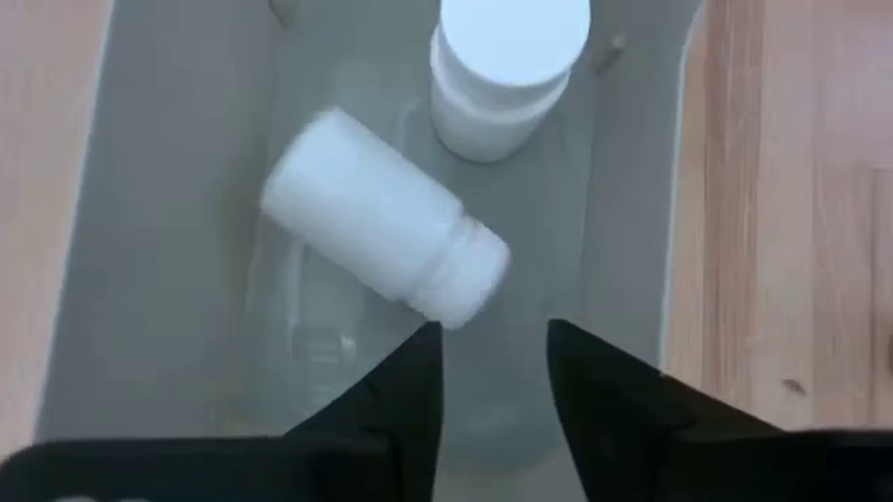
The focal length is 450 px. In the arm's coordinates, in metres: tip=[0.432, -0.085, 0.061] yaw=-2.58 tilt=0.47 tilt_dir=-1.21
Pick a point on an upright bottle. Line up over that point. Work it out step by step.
Upright bottle: at (505, 67)
Going straight down, the gripper lands at: (459, 323)
Gap right in the picture ≈ 0.001 m
Gap up in the picture ≈ 0.062 m
Picture right, in the arm's axes = (cos(yaw), sin(yaw)) = (cos(-2.58), sin(-2.58)) = (-0.846, -0.533)
Picture up, in the arm's axes = (-sin(yaw), cos(yaw)) = (0.533, -0.846)
Move = gap right × picture right + gap up × picture up = 0.001 × (-0.846, -0.533) + 0.062 × (0.533, -0.846) = (0.032, -0.053) m
Goal = tip + move = (0.432, -0.085) + (0.032, -0.053) = (0.464, -0.138) m
Distance to move = √(0.032² + (-0.053)²) = 0.062 m
Lined up before the move (within 0.02 m)? 0.062 ≥ 0.02, so no
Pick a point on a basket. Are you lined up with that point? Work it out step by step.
Basket: at (169, 209)
Going straight down, the gripper lands at: (459, 323)
Gap right in the picture ≈ -0.078 m
Gap up in the picture ≈ 0.030 m
Picture right, in the arm's axes = (cos(yaw), sin(yaw)) = (cos(-2.58), sin(-2.58)) = (-0.846, -0.533)
Picture up, in the arm's axes = (-sin(yaw), cos(yaw)) = (0.533, -0.846)
Move = gap right × picture right + gap up × picture up = -0.078 × (-0.846, -0.533) + 0.030 × (0.533, -0.846) = (0.082, 0.016) m
Goal = tip + move = (0.432, -0.085) + (0.082, 0.016) = (0.514, -0.069) m
Distance to move = √(0.082² + 0.016²) = 0.084 m
Lined up (within 0.02 m)? 0.084 ≥ 0.02, so no
